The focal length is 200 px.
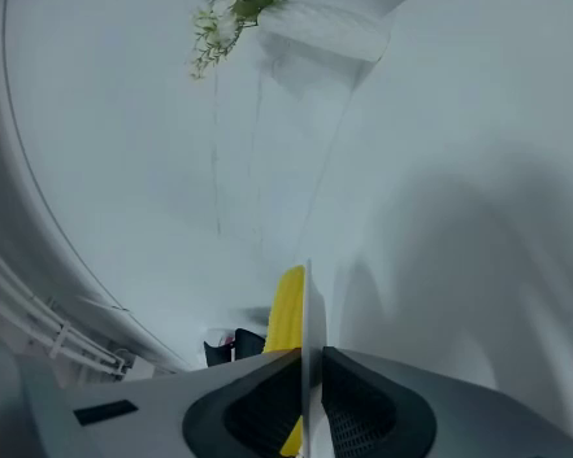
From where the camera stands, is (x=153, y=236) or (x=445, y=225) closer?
(x=445, y=225)

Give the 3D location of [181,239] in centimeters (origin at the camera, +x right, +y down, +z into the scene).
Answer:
(-46.0, 3.8, 82.5)

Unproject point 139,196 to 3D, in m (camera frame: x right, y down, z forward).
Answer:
(-0.572, -0.136, 0.696)

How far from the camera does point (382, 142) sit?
0.204m

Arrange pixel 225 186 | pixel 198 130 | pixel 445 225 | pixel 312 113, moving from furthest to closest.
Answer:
pixel 225 186 → pixel 198 130 → pixel 312 113 → pixel 445 225

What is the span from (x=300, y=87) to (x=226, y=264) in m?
0.753

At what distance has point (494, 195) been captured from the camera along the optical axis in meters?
0.063

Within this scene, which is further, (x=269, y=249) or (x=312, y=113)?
(x=269, y=249)

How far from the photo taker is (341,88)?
0.410m

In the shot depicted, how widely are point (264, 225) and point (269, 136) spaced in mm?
310

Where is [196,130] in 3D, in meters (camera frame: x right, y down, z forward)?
(-0.255, -0.280, 0.522)

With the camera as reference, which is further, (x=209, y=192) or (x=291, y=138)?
(x=209, y=192)

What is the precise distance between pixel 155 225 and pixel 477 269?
3.205ft

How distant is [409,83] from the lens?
0.159 metres

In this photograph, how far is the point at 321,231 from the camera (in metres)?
0.419

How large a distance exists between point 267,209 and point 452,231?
0.608 metres

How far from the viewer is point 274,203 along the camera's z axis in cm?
64.9

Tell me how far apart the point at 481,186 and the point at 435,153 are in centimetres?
5.1

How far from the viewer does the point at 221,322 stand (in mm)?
1388

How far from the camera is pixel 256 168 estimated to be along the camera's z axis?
57.7cm

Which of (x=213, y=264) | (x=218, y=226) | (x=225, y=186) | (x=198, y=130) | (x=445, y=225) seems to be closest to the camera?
(x=445, y=225)

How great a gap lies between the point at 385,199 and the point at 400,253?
63 mm

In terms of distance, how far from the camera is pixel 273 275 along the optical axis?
0.911 m
